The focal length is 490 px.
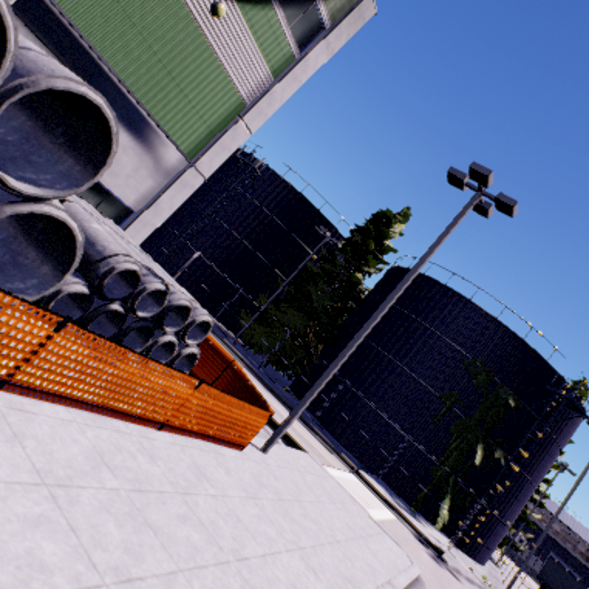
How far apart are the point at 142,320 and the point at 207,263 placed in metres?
28.7

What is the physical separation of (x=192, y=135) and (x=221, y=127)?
1.21 m

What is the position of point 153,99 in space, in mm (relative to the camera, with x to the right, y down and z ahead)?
(-4307, -6176, 15796)

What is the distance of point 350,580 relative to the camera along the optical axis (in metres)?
10.1

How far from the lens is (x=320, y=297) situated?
35814 mm

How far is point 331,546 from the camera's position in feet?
36.3

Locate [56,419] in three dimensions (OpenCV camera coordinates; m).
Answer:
(-2.97, 1.55, 6.99)

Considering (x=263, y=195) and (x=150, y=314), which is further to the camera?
(x=263, y=195)

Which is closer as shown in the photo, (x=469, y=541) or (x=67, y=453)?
(x=67, y=453)

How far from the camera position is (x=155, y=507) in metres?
6.90

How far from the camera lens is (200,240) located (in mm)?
41422

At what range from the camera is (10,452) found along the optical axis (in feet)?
18.6

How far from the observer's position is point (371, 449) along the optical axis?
30.3 metres

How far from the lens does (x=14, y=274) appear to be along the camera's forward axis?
9894mm

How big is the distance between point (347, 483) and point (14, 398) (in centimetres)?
1718

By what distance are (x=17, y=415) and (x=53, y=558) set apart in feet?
7.05

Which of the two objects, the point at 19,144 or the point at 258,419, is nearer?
the point at 19,144

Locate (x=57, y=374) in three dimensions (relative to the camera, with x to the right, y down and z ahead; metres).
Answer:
(-2.97, 0.99, 6.99)

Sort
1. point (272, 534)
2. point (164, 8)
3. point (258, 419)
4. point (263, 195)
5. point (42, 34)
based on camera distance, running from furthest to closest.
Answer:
point (263, 195)
point (164, 8)
point (42, 34)
point (258, 419)
point (272, 534)

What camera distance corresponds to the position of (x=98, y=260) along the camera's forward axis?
35.9ft

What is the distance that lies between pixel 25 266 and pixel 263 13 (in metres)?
11.7

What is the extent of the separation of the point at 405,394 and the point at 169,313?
20.7 m

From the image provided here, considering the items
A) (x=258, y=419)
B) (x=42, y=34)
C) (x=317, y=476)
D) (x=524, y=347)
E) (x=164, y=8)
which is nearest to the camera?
(x=258, y=419)
